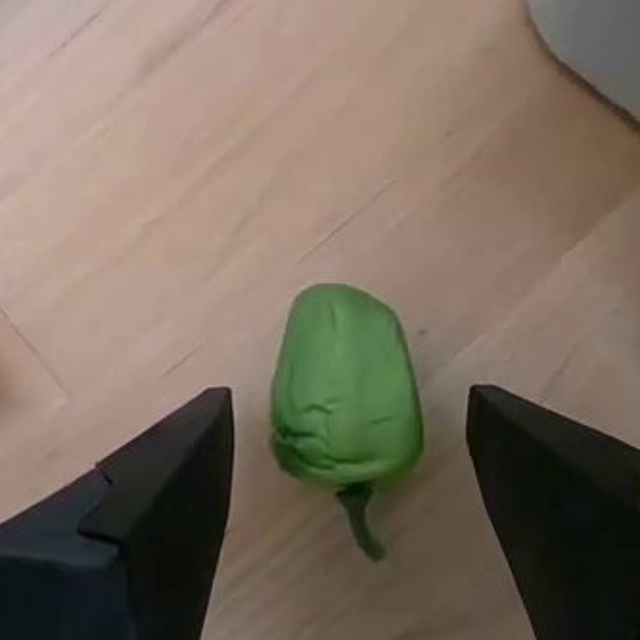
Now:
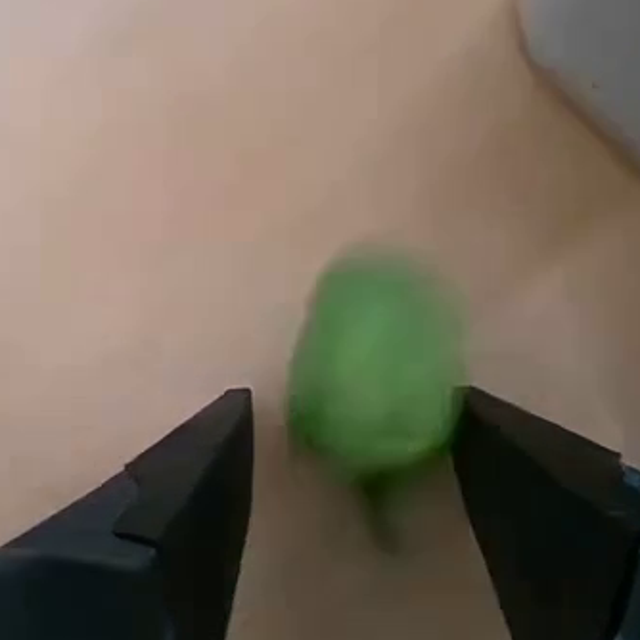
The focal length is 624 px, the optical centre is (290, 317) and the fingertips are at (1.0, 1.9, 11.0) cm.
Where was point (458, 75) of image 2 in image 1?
[477, 73]
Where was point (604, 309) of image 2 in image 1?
[629, 278]
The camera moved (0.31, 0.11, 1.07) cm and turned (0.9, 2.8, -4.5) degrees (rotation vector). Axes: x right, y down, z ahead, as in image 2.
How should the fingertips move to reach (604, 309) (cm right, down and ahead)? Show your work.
In image 1: (629, 278)
Lens distortion: small
Corrected for the turn = (629, 278) rotated by (-0.9, -2.8, 4.5) degrees = (592, 314)
Disparity in x = 592 - 604 = -12 px
Pixels from centre = 592 - 290 = 302 px
Depth = (focal length * move right - pixels from centre * move ahead) / disparity = (624 * 0.31 - 302 * 1.07) / (-12) = (193.44 - 323.14) / (-12) = -129.7 / (-12) = 10.8 cm
Right of the camera = (x - centre x) * depth / focal length = (604 - 290) * 10.8 / 624 = 5.4 cm
Down from the camera = (y - centre y) * depth / focal length = (309 - 317) * 10.8 / 624 = -0.1 cm
From the fingertips = (right, down, depth) - fingertips = (5.4, -0.1, 10.8) - (1.0, 1.9, 11.0) = (4.4, -2.0, -0.2) cm
Would the fingertips close on that exact spot? no
